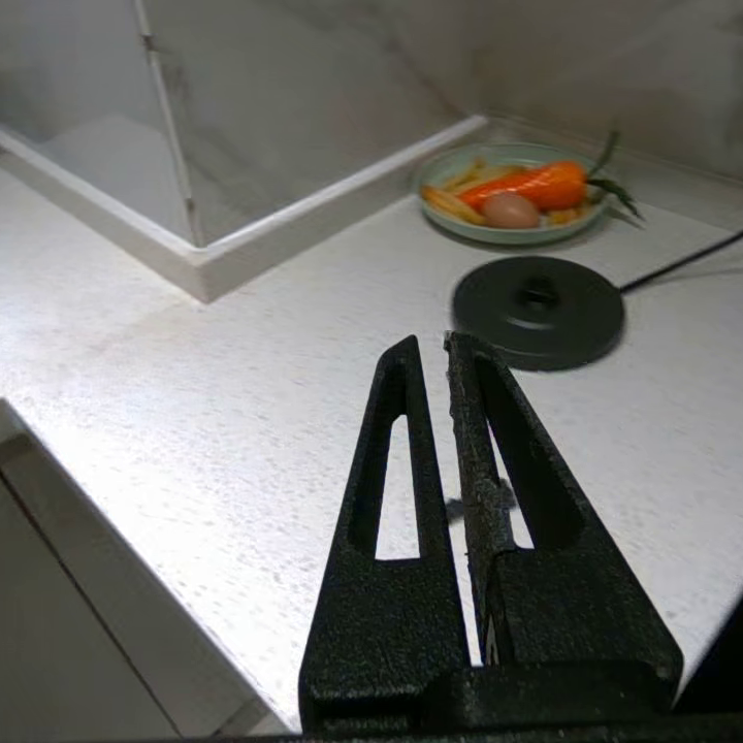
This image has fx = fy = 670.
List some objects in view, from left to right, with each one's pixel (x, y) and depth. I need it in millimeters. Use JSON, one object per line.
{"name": "green plate", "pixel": [446, 165], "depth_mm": 727}
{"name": "brown egg", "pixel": [506, 210], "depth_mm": 619}
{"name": "orange carrot", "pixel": [557, 185], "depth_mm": 636}

